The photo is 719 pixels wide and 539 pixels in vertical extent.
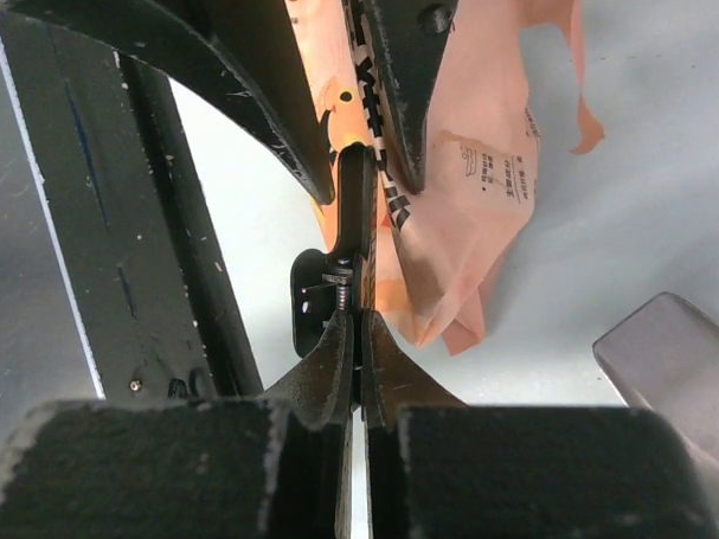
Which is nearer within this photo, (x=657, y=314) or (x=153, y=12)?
(x=153, y=12)

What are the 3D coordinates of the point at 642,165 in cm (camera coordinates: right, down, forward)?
(17.1, -6.3, 27.6)

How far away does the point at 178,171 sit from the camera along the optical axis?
0.402 meters

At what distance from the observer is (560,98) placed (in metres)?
0.289

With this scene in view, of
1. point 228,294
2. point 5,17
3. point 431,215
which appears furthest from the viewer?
point 5,17

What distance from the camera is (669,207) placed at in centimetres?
27.3

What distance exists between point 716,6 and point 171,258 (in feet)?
1.343

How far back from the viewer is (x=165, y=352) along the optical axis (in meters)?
0.397

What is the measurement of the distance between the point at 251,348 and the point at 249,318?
0.099 feet

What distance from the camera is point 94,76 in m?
0.403

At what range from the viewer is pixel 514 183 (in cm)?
20.8

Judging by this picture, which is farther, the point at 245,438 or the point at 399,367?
the point at 399,367

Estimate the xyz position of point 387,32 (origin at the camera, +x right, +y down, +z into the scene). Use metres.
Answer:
(0.006, -0.053, 0.104)

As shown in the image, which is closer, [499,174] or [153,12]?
[153,12]

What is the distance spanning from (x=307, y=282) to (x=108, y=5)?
0.089m

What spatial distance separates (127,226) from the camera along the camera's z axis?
0.403 metres

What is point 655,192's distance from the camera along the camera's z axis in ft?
0.900

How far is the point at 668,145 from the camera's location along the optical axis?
0.271 meters

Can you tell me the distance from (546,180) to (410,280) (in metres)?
0.173

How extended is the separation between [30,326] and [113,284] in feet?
0.383

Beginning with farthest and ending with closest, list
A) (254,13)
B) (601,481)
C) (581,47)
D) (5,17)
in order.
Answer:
1. (5,17)
2. (581,47)
3. (254,13)
4. (601,481)

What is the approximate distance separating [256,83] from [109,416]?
101 millimetres

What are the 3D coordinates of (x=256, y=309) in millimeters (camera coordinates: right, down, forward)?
(-82, 32, 370)
